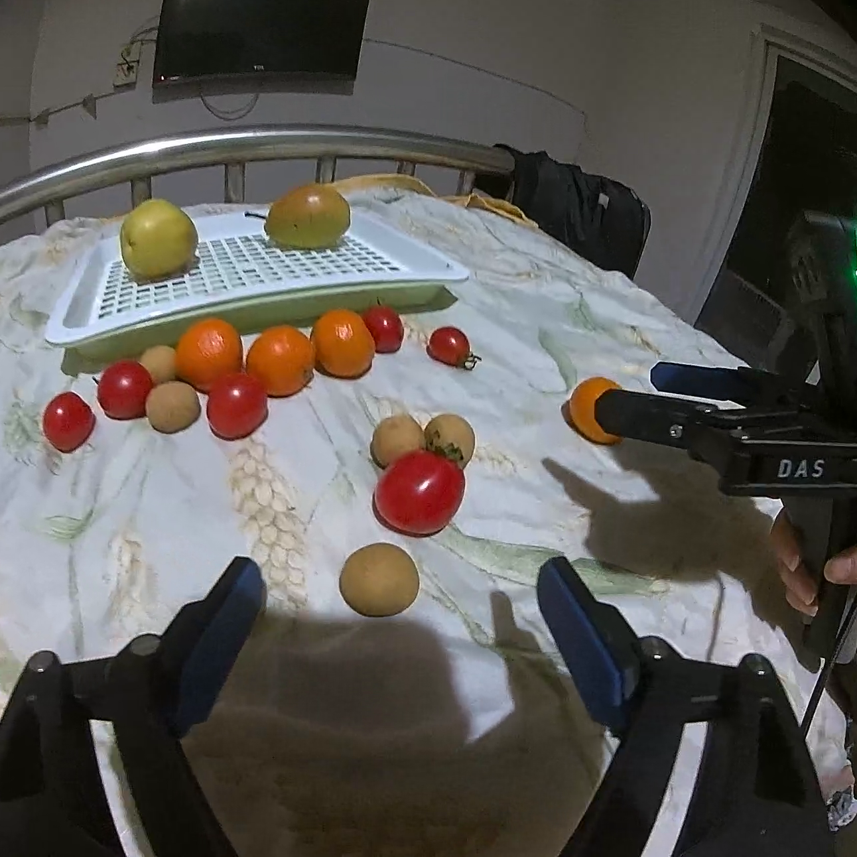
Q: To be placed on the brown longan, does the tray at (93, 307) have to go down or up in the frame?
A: down
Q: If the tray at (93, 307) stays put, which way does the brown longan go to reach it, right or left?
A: left
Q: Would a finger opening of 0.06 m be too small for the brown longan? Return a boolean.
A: false
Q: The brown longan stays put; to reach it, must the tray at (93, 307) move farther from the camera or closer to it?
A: closer
